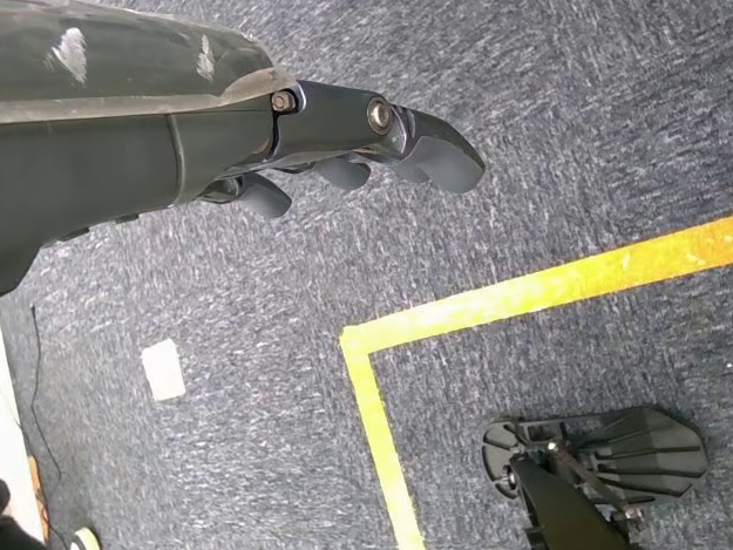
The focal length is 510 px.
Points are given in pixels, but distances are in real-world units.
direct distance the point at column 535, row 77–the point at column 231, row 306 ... 62.4 cm
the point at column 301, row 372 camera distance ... 85.5 cm
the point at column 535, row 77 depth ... 61.2 cm
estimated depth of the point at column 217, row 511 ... 101.9 cm
